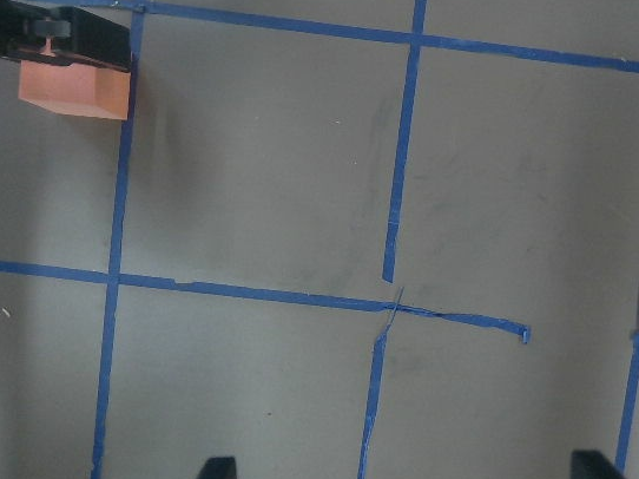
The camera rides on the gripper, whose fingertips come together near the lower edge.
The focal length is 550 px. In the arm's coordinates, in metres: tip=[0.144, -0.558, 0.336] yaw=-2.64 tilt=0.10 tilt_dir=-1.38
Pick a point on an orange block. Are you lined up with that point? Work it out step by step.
Orange block: at (78, 90)
Where the gripper would land: (365, 330)
Error right in the image ≈ -0.218 m
Error up in the image ≈ 0.200 m
Image right, in the arm's axes = (cos(yaw), sin(yaw)) = (cos(-2.64), sin(-2.64)) = (-0.877, -0.481)
Image up, in the arm's axes = (-sin(yaw), cos(yaw)) = (0.481, -0.877)
Move = error right × image right + error up × image up = -0.218 × (-0.877, -0.481) + 0.200 × (0.481, -0.877) = (0.287, -0.071) m
New position = tip + move = (0.144, -0.558) + (0.287, -0.071) = (0.431, -0.629) m
Length of the move = √(0.287² + (-0.071)²) = 0.296 m
Lined up (within 0.02 m)? 0.296 ≥ 0.02, so no
